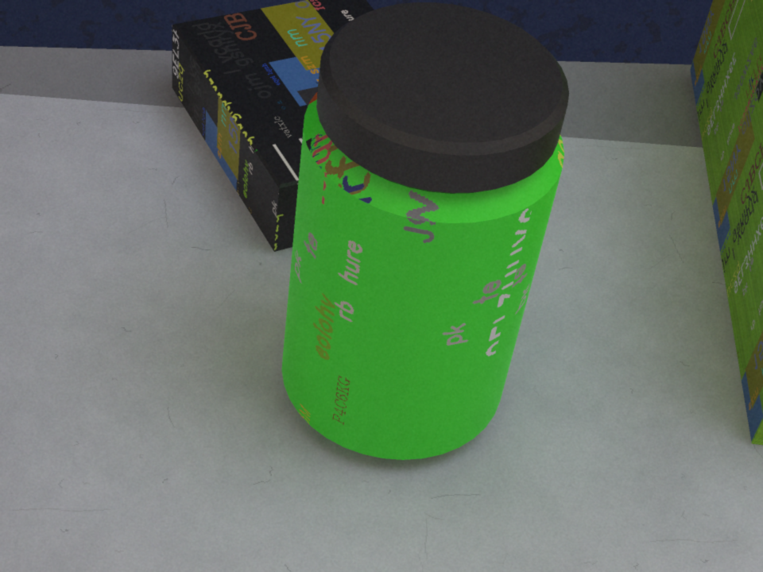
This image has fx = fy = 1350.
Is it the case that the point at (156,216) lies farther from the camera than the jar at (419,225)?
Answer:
Yes.
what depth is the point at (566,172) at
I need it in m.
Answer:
0.480
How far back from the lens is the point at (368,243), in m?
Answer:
0.320
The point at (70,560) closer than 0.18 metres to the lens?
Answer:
No.
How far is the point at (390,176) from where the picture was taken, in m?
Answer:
0.308
